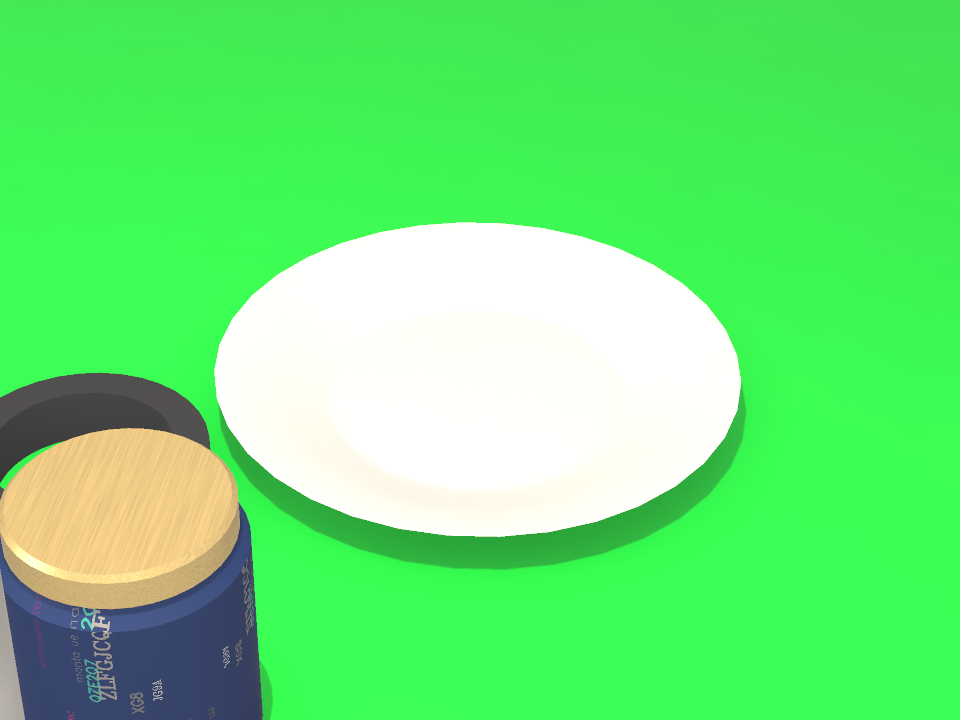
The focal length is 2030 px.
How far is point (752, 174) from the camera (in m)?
1.068
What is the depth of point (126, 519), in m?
0.668
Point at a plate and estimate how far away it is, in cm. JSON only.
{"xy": [477, 379], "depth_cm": 91.2}
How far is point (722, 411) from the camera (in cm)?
86.9
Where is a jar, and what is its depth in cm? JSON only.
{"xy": [130, 582], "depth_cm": 64.7}
